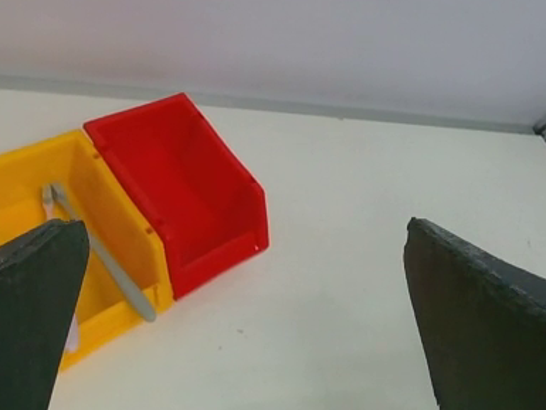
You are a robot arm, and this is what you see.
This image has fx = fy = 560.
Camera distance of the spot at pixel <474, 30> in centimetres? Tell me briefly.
The depth is 74.1 centimeters.

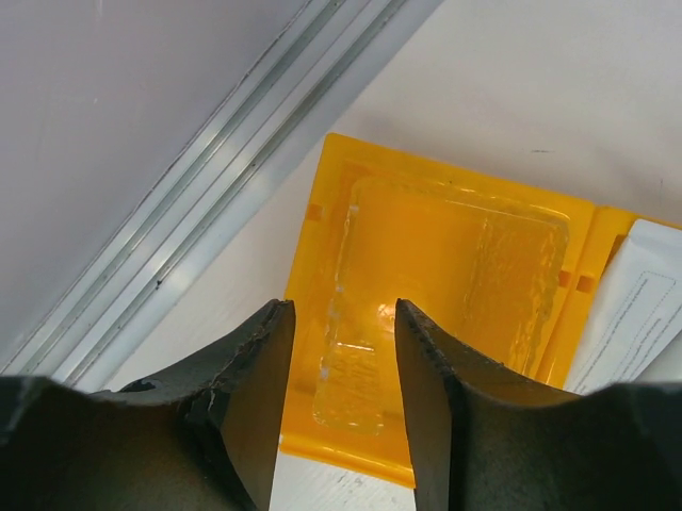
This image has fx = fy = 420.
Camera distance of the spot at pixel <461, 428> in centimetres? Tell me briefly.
The depth is 6.2 centimeters.

